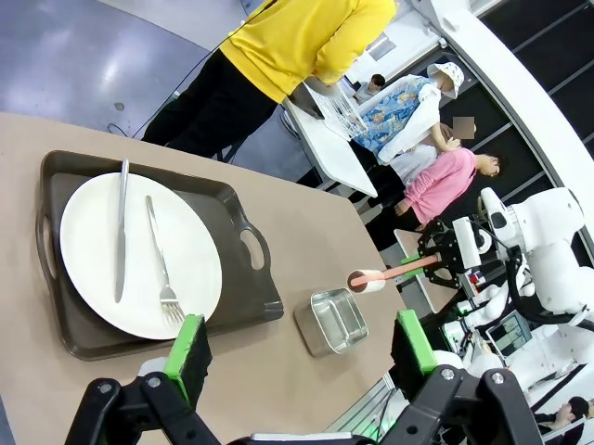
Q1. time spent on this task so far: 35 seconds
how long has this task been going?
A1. 35 seconds

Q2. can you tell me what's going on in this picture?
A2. a gripper is over a table with a plate, knife and fork on a dark tray and a small metal container, while people and a white robot arm are in the background.

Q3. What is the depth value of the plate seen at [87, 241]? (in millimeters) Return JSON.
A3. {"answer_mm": 369}

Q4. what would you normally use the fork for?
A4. picking up food to eat

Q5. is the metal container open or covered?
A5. open, no lid on it

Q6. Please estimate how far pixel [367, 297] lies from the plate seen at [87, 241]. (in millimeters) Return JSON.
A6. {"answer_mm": 763}

